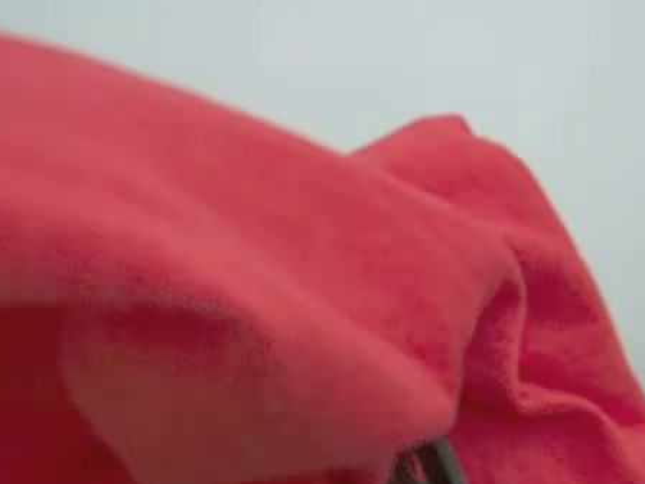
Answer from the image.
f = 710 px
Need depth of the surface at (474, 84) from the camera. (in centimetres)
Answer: 69.7
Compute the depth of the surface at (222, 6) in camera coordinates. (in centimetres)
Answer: 57.1
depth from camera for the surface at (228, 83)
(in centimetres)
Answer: 58.8
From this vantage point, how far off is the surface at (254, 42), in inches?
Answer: 23.2
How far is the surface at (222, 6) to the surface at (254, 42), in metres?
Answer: 0.036
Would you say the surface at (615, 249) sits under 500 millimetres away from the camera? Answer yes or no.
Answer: no
